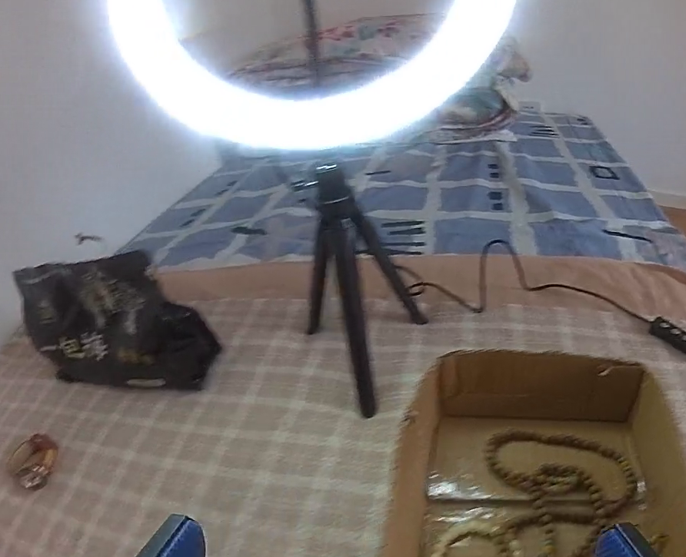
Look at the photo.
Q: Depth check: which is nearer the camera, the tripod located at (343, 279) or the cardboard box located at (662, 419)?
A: the cardboard box
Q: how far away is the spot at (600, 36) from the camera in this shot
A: 48.1 inches
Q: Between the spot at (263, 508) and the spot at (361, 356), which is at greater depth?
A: the spot at (361, 356)
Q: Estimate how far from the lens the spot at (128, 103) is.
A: 35.3 inches
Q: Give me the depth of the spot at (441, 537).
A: 10.3 inches
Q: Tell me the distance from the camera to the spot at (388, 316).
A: 19.4 inches
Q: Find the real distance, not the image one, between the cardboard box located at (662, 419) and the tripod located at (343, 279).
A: 10.2 inches
